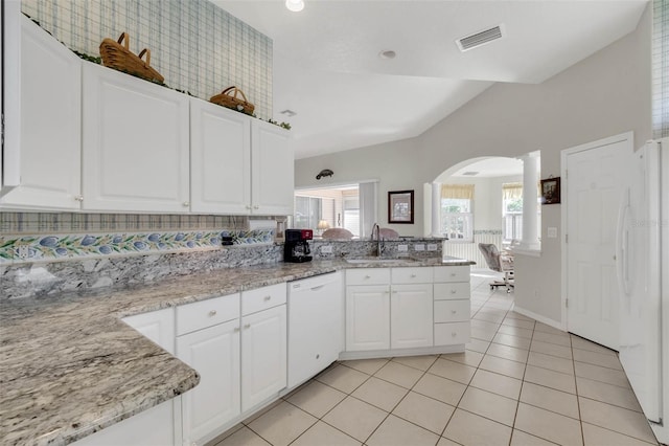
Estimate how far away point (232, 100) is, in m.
2.11
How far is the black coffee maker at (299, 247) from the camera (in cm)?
275.0
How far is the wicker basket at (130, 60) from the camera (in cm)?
154.2
